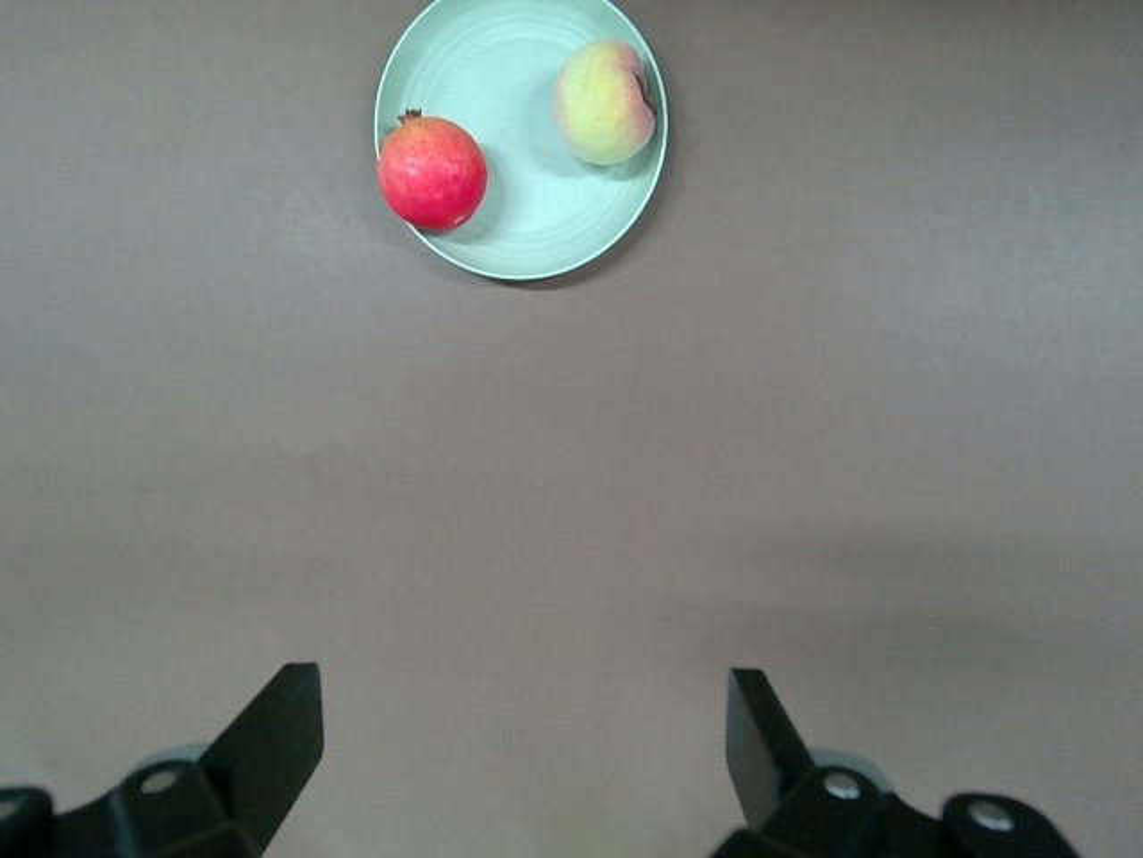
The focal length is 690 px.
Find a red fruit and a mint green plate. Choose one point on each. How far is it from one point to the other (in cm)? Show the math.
Red fruit: pixel (431, 165), depth ≈ 48.6 cm
Mint green plate: pixel (474, 63), depth ≈ 54.4 cm
Difference across the image ≈ 10.6 cm
Depth difference = 54.4 - 48.6 = 5.8 cm
Total distance = √(difference across the image² + depth difference²) = √(10.6² + 5.8²) = 12.1 cm
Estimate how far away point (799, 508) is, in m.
0.574
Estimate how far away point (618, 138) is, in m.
0.485
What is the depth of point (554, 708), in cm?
61.3
